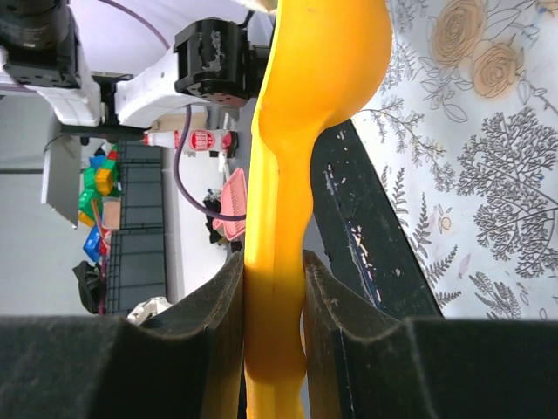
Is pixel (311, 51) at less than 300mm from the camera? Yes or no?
Yes.
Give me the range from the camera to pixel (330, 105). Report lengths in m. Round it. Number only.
0.13
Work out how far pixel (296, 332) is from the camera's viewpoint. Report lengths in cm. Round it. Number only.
12
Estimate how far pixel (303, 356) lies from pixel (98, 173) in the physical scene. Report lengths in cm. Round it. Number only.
287
